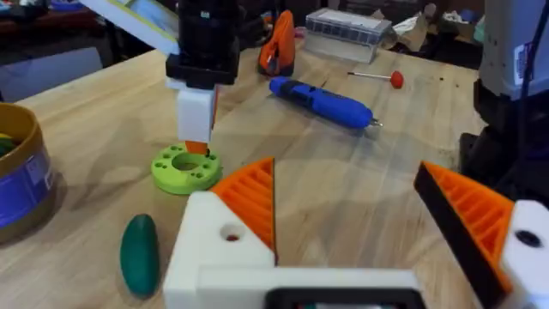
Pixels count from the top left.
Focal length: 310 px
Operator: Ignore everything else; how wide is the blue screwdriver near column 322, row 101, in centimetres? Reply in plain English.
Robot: Around 4 cm, I'd say.
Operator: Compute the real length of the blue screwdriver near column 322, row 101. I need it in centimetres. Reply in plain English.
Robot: About 22 cm.
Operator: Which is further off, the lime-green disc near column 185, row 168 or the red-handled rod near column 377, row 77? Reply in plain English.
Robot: It's the red-handled rod.
